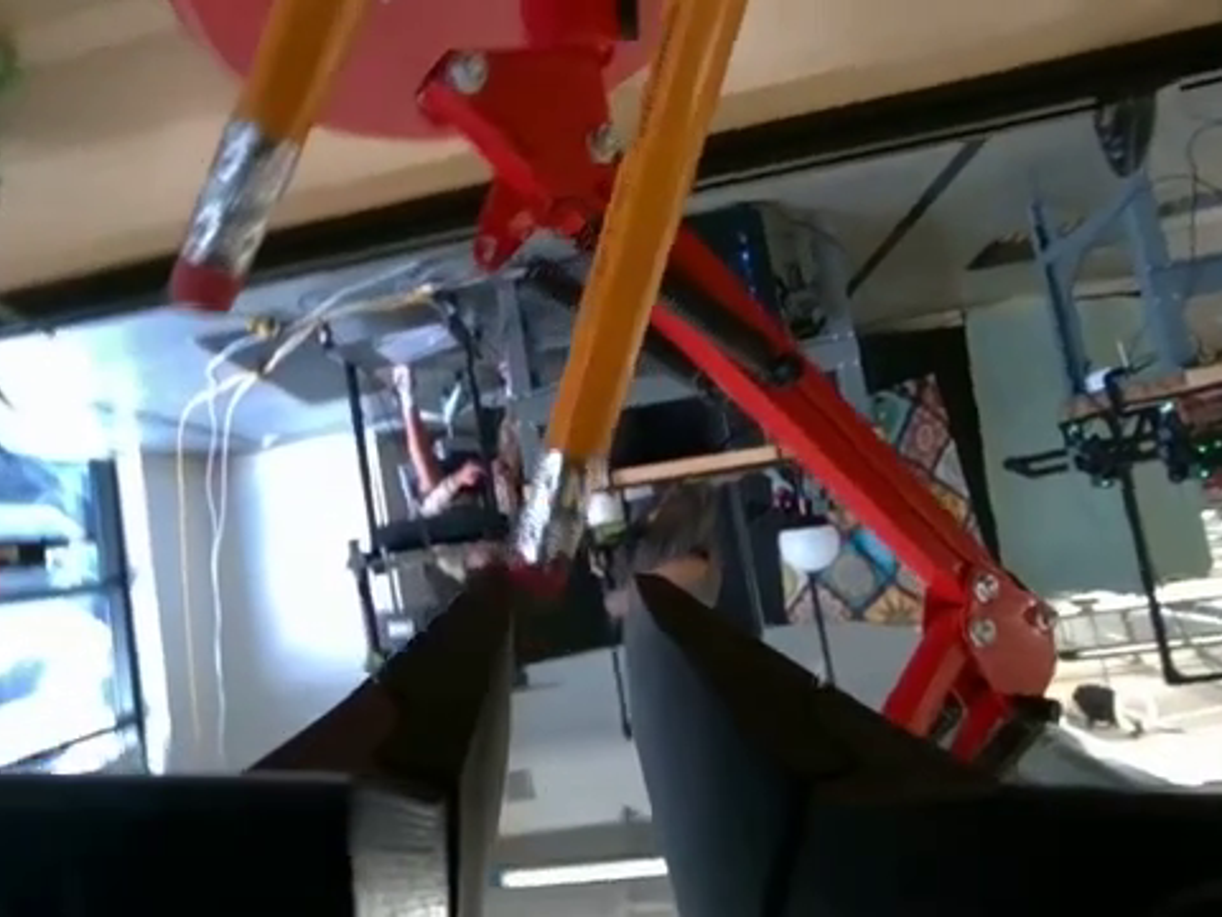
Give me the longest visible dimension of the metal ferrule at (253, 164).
14 millimetres
